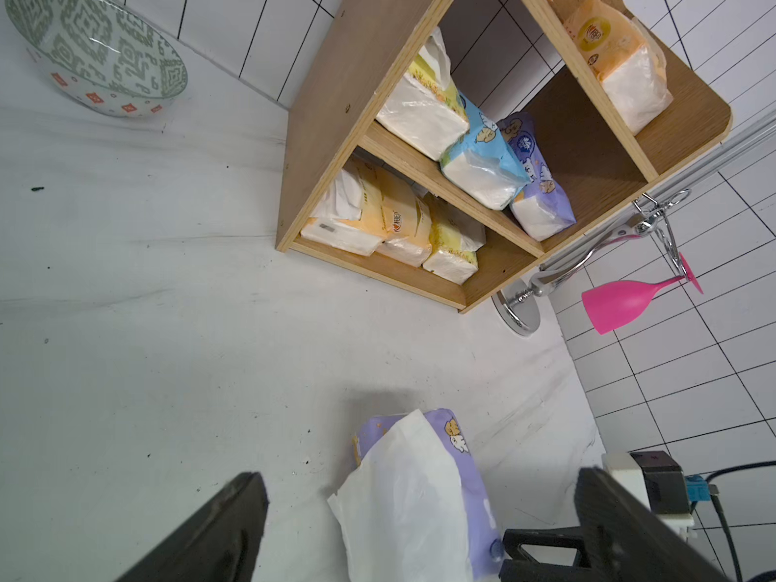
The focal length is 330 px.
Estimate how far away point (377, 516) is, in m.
0.249
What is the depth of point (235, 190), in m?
0.379
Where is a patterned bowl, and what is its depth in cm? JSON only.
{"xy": [99, 52], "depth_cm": 32.5}
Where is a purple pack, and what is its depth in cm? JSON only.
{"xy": [518, 125], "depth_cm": 42.0}
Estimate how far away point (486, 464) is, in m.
0.444
